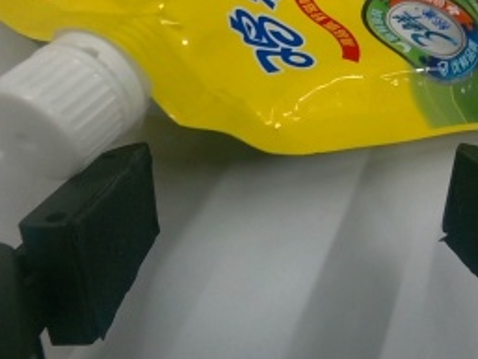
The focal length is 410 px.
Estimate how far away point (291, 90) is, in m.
0.11
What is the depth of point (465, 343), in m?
0.11
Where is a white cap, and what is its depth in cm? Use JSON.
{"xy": [66, 101], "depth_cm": 8.0}
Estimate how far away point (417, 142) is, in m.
0.14
